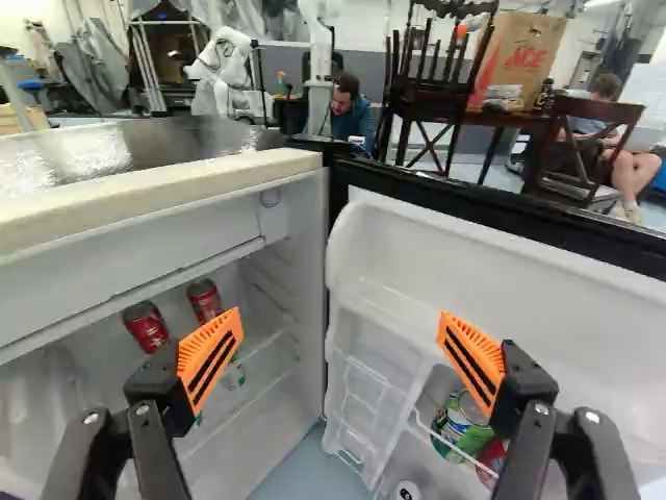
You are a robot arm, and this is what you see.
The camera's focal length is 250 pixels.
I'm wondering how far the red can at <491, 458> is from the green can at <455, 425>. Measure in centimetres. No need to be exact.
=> 6 cm
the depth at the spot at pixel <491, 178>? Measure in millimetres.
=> 3008 mm
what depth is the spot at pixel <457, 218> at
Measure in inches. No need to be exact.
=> 10 in
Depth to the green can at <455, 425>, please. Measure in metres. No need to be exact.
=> 0.32 m
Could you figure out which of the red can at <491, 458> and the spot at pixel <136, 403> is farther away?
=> the red can at <491, 458>
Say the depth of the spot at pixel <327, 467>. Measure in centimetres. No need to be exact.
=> 69 cm
